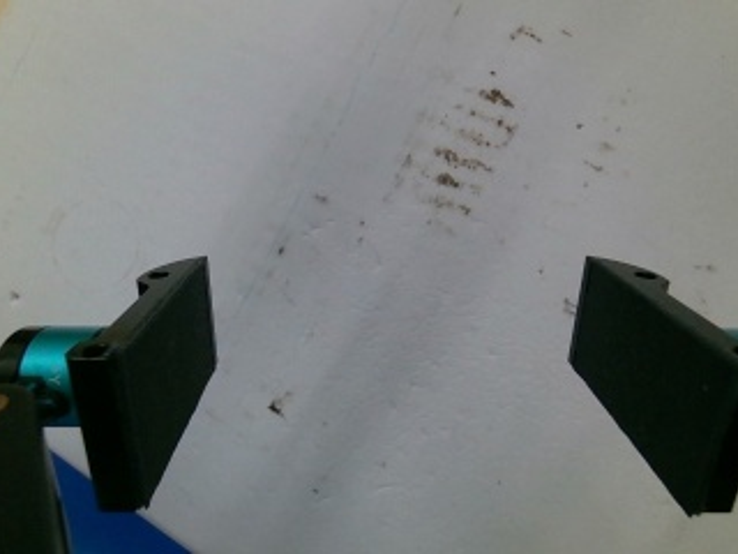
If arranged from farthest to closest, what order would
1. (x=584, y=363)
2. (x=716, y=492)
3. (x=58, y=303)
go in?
(x=58, y=303), (x=584, y=363), (x=716, y=492)

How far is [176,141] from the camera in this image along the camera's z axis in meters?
0.251

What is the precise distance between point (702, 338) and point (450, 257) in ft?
0.519

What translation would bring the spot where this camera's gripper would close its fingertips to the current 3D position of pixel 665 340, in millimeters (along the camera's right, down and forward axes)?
(43, 4, -29)

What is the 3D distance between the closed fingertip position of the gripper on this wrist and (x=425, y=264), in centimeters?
12.3

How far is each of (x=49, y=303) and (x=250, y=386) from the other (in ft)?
0.384

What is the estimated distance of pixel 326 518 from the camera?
23.0cm

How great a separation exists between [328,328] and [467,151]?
106 millimetres

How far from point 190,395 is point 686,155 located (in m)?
0.232

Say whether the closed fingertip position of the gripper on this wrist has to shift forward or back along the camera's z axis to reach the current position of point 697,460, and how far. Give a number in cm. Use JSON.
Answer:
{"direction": "back", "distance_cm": 3.6}

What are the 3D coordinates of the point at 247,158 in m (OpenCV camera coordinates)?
(-0.061, -0.059, 0.246)

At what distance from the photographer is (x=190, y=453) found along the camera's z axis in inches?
9.41

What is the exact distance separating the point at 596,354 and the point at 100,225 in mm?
241

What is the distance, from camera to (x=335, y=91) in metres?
0.244

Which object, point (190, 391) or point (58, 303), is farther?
point (58, 303)

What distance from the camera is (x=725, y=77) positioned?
22.6cm

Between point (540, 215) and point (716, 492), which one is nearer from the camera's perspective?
point (716, 492)

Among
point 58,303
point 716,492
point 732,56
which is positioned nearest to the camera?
point 716,492

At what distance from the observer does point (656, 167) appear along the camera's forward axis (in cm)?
22.7

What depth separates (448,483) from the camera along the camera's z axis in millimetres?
226

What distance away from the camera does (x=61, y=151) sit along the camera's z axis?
258 mm

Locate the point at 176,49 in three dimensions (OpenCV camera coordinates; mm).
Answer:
(-101, -119, 255)

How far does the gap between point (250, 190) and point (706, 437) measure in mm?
213

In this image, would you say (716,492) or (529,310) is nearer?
(716,492)

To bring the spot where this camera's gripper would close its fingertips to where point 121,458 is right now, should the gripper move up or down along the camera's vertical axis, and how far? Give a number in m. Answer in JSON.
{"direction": "down", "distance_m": 0.021}

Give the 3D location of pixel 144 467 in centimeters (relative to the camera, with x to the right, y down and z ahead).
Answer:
(-3.5, 2.9, 7.5)

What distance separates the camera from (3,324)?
0.255m
